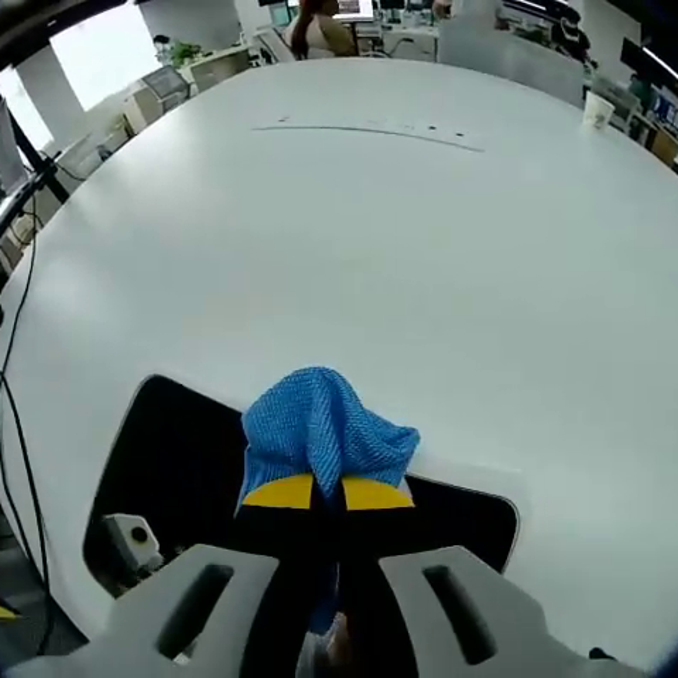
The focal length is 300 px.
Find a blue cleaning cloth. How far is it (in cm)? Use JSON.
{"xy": [310, 424], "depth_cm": 11.1}
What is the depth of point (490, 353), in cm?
14.4
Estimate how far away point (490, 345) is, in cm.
14.6
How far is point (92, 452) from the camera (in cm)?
15.3
